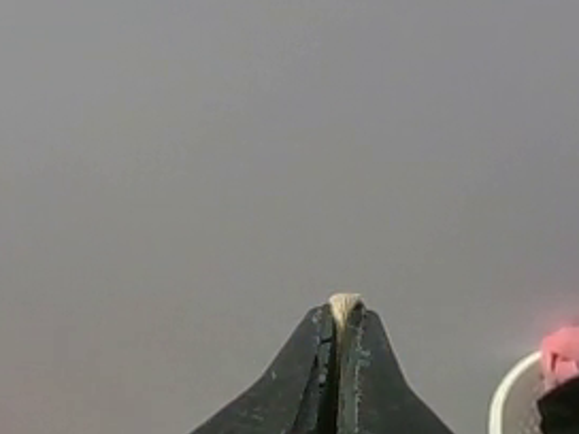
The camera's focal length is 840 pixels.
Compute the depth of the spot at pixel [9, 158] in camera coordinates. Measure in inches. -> 25.8 in
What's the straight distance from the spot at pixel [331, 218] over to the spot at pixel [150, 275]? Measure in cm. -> 16.2 cm
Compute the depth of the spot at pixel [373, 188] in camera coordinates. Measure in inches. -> 26.0 in
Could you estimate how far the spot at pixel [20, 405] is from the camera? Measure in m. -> 0.810 m
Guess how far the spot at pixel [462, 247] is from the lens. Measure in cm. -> 69.1 cm
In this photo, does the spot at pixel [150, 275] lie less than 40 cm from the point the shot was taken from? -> Nope
